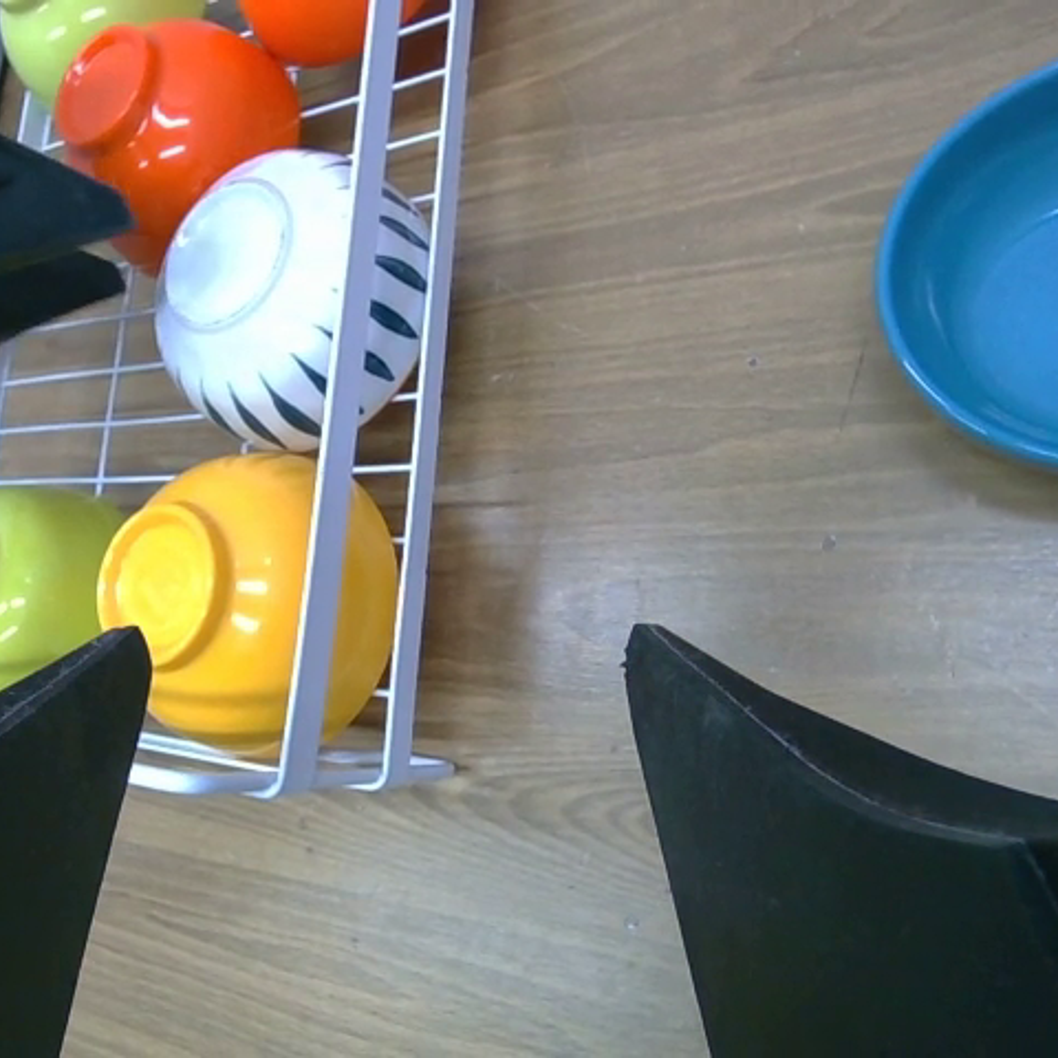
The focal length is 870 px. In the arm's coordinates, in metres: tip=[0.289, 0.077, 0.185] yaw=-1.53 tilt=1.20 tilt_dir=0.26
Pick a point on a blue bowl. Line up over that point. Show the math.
Blue bowl: pixel (997, 258)
Spot straight below the gripper: (653, 704)
Offset right in the image ~ 0.118 m
Offset up in the image ~ 0.123 m
Image right, in the arm's axes = (cos(yaw), sin(yaw)) = (cos(-1.53), sin(-1.53)) = (0.041, -0.999)
Image up, in the arm's axes = (-sin(yaw), cos(yaw)) = (0.999, 0.041)
Move = offset right * image right + offset up * image up = 0.118 * (0.041, -0.999) + 0.123 * (0.999, 0.041) = (0.128, -0.113) m
New position = tip + move = (0.289, 0.077) + (0.128, -0.113) = (0.417, -0.036) m
Length of the move = sqrt(0.128**2 + (-0.113)**2) = 0.171 m
Lined up to begin with (within 0.02 m)? 0.171 >= 0.02, so no
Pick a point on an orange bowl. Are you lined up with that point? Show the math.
Orange bowl: pixel (164, 104)
Spot straight below the gripper: (653, 704)
Offset right in the image ~ -0.141 m
Offset up in the image ~ 0.228 m
Image right, in the arm's axes = (cos(yaw), sin(yaw)) = (cos(-1.53), sin(-1.53)) = (0.041, -0.999)
Image up, in the arm's axes = (-sin(yaw), cos(yaw)) = (0.999, 0.041)
Move = offset right * image right + offset up * image up = -0.141 * (0.041, -0.999) + 0.228 * (0.999, 0.041) = (0.222, 0.150) m
New position = tip + move = (0.289, 0.077) + (0.222, 0.150) = (0.511, 0.227) m
Length of the move = sqrt(0.222**2 + 0.150**2) = 0.268 m
Lined up (within 0.02 m)? 0.268 >= 0.02, so no
